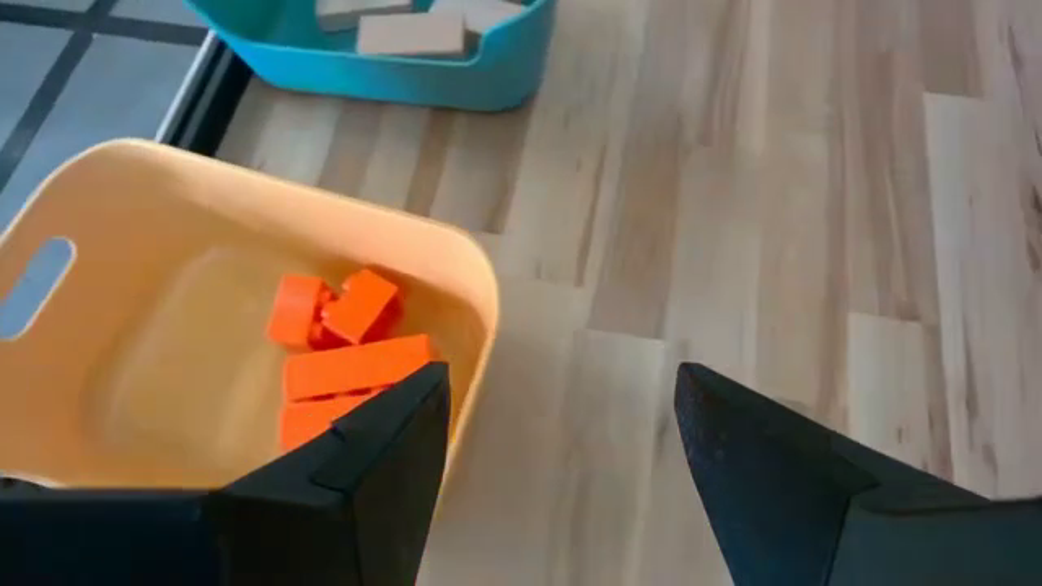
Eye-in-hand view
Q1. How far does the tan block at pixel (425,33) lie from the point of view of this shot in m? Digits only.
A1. 0.299

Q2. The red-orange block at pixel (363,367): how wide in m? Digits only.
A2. 0.020

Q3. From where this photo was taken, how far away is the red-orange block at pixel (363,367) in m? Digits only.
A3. 0.233

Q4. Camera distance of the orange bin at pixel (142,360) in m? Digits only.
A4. 0.267

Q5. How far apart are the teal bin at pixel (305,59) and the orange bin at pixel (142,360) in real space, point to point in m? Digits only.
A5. 0.179

